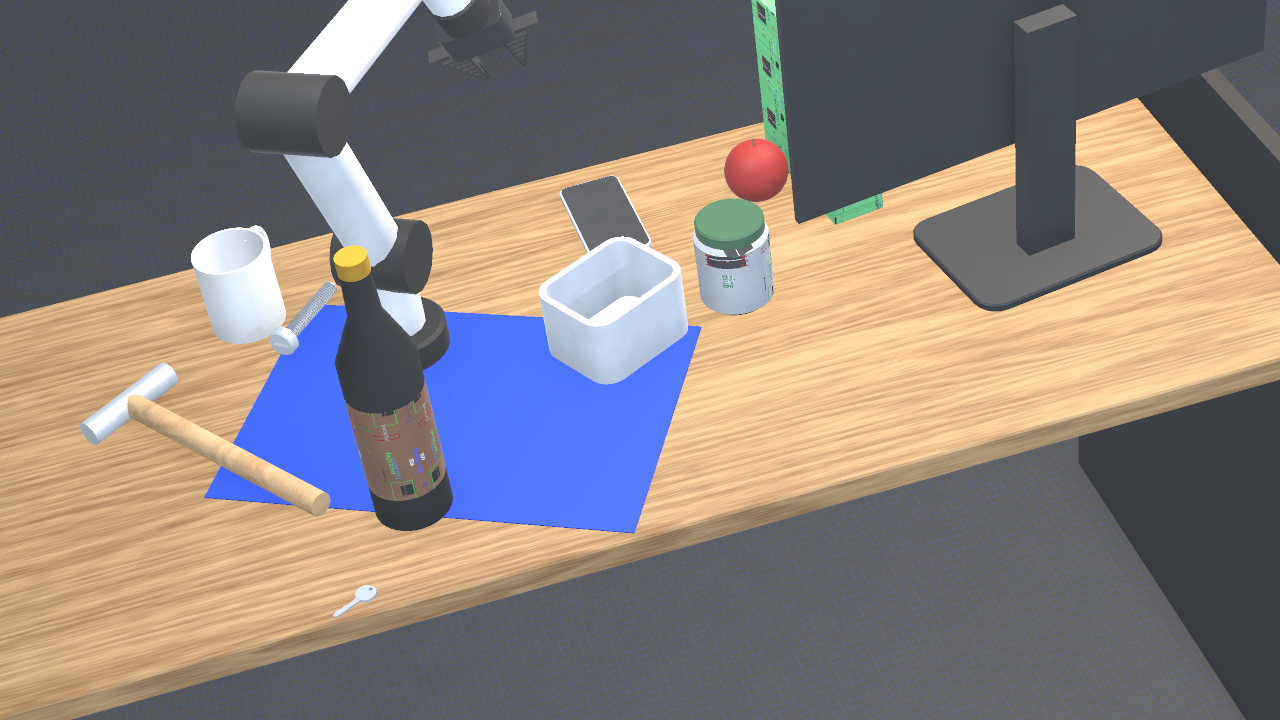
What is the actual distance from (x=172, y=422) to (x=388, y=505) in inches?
11.14

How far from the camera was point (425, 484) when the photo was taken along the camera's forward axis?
2.06 metres

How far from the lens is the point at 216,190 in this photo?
381.0cm

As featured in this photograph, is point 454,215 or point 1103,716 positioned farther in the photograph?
point 1103,716

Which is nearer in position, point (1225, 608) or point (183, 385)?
point (183, 385)

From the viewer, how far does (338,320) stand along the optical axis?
2.35 meters

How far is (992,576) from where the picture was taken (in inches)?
114.33

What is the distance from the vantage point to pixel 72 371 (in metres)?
2.34

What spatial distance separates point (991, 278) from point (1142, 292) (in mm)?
152

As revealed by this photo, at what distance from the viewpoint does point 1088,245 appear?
7.491 feet

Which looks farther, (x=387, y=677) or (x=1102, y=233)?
(x=387, y=677)

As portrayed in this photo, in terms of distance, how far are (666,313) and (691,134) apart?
157.7 cm

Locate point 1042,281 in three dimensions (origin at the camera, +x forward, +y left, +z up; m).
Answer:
(2.248, -0.410, 0.080)

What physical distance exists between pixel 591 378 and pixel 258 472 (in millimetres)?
344

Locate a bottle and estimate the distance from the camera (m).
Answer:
(388, 405), 1.991 m

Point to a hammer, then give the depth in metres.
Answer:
(197, 439), 2.194 metres

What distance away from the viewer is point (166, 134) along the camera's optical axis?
3965 millimetres

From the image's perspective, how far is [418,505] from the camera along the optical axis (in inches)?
81.60

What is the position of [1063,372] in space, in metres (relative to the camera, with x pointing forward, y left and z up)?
(2.153, -0.413, -0.012)
